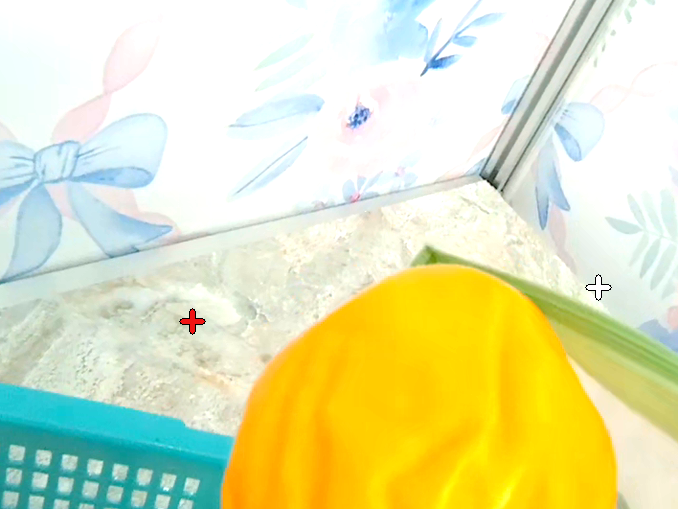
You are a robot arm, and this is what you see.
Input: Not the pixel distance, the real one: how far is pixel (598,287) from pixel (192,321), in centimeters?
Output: 47.5
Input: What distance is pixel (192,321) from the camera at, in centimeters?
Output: 48.3
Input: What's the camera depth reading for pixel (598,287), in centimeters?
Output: 72.4
